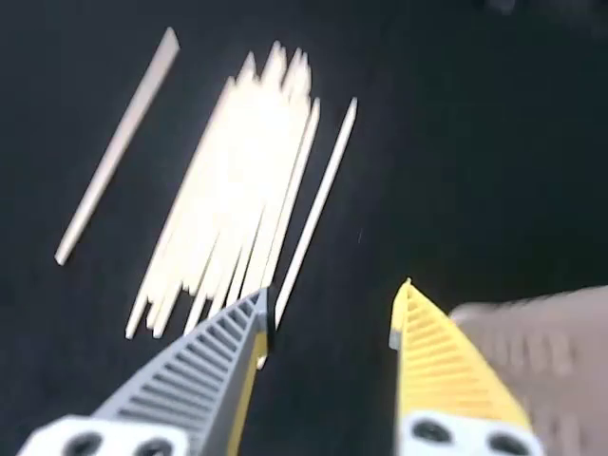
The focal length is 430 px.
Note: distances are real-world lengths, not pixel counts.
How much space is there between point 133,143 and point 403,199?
192 millimetres

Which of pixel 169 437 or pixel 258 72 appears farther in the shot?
pixel 258 72

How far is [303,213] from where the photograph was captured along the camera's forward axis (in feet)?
0.945

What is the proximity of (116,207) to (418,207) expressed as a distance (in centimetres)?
20.3

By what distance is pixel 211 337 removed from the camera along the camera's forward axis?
10.2cm

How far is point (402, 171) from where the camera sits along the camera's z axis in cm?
29.6

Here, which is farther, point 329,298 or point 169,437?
point 329,298

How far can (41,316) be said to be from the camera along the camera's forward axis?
273 mm

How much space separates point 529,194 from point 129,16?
1.059ft

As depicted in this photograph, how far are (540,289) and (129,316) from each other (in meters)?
0.259

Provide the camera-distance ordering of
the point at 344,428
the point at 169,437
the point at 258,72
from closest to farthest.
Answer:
the point at 169,437
the point at 344,428
the point at 258,72

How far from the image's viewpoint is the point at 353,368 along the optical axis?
26.1cm

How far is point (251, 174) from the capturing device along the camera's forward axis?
11.68 inches

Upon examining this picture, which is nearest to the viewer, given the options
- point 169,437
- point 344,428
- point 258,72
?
point 169,437

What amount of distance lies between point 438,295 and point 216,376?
0.689 feet

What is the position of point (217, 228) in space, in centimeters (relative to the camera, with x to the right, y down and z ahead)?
(-5.1, 0.4, 28.4)

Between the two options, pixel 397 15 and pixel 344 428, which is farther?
pixel 397 15

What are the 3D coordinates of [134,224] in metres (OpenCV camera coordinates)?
(-0.106, 0.002, 0.288)

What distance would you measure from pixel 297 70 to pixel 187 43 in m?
0.088

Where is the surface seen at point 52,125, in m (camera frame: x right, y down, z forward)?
(-0.173, -0.069, 0.312)

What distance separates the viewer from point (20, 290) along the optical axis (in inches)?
10.96

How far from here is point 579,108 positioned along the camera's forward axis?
308mm

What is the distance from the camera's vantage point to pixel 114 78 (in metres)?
0.322
